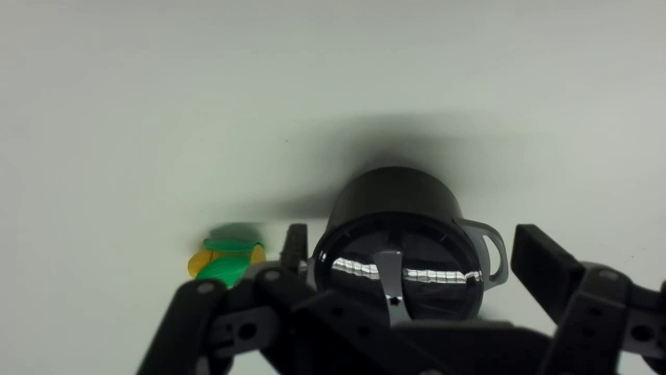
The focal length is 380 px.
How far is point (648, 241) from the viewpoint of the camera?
0.329 m

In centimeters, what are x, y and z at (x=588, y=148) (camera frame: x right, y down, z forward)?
(19.5, -3.1, 29.4)

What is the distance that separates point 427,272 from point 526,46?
0.169 metres

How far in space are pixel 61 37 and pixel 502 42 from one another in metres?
0.329

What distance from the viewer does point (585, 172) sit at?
0.303m

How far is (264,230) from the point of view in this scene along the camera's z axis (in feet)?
1.199

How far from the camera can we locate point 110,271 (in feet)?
1.365

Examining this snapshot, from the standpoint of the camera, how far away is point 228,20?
275 mm

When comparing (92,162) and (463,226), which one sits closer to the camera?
(463,226)

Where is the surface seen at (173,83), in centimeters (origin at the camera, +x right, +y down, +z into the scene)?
(-12.8, -8.3, 30.3)

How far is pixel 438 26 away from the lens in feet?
0.861

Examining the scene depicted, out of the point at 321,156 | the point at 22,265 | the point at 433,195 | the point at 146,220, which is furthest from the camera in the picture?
the point at 22,265

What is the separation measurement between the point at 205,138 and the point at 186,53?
68mm

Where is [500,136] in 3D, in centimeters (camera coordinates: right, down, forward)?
(12.9, -4.1, 29.6)

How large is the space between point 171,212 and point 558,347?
352 mm

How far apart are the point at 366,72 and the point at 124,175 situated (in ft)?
0.785

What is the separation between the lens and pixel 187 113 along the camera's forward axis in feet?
1.030

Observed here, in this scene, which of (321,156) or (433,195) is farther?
(321,156)

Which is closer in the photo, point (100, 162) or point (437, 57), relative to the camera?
point (437, 57)

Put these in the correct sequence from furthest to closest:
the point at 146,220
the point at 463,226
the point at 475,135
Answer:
the point at 146,220 → the point at 475,135 → the point at 463,226

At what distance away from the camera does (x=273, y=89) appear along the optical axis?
296mm

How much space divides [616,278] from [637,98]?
22.6cm

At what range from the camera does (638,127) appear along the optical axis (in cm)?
28.2
